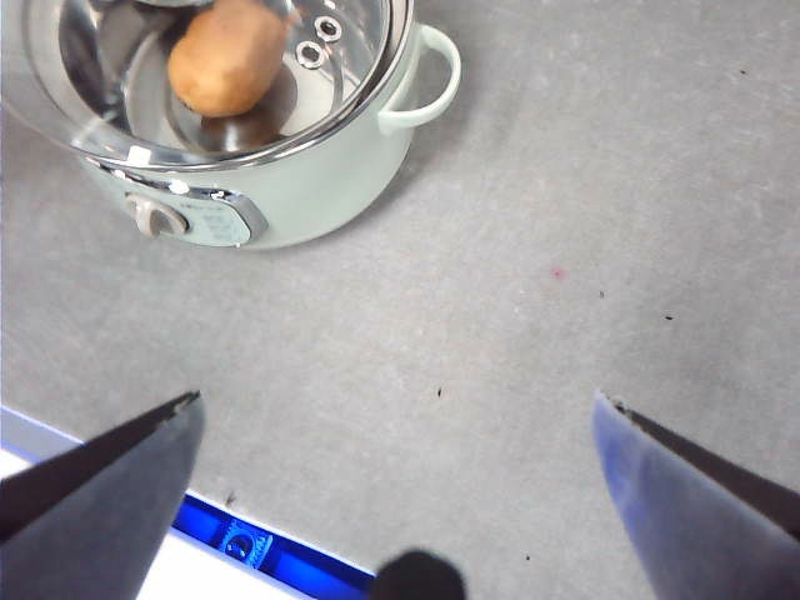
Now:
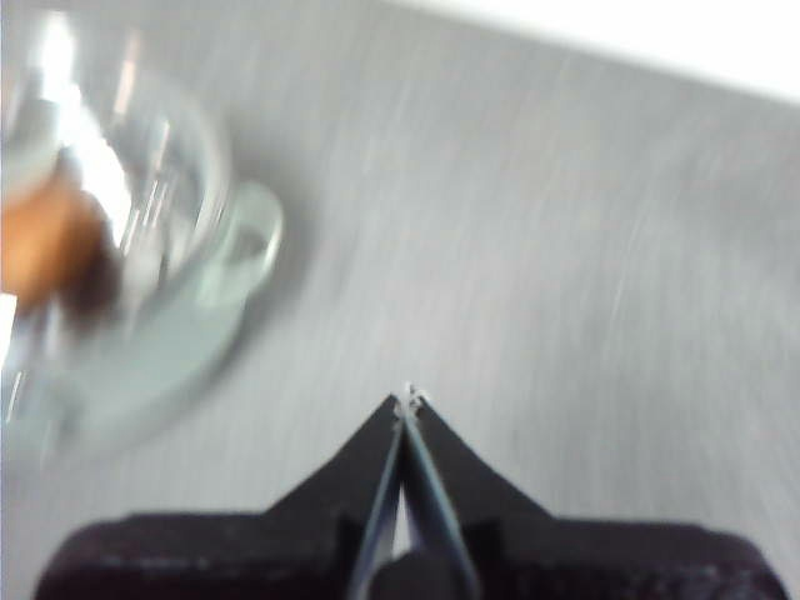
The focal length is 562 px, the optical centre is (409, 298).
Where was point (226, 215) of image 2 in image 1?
[416, 31]
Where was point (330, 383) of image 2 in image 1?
[488, 226]
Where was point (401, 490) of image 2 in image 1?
on the gripper
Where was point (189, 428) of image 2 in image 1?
[355, 249]
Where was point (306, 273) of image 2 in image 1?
[474, 112]
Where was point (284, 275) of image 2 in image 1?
[451, 113]
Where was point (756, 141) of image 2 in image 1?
out of view
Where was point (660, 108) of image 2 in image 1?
out of view
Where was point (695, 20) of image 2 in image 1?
out of view
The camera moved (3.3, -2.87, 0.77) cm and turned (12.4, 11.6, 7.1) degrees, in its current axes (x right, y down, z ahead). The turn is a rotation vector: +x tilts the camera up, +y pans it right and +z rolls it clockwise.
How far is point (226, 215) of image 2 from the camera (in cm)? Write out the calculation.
In image 1: (416, 31)
Lens distortion: small
Corrected for the turn = (416, 31) rotated by (-12.4, -11.6, -7.1) degrees = (280, 172)
Shift in x = 280 - 226 = 54 px
Pixels from centre = 280 - 409 = -129 px
Depth = (focal length * move right - pixels from centre * move ahead) / shift = (562 * 3.3 - (-129) * 0.77) / 54 = (1854.6 - (-99.33)) / 54 = 1953.93 / 54 = 36.2 cm
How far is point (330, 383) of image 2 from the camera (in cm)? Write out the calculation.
In image 1: (488, 226)
Lens distortion: small
Corrected for the turn = (488, 226) rotated by (-12.4, -11.6, -7.1) degrees = (372, 346)
Shift in x = 372 - 330 = 42 px
Pixels from centre = 372 - 409 = -37 px
Depth = (focal length * move right - pixels from centre * move ahead) / shift = (562 * 3.3 - (-37) * 0.77) / 42 = (1854.6 - (-28.49)) / 42 = 1883.09 / 42 = 44.8 cm
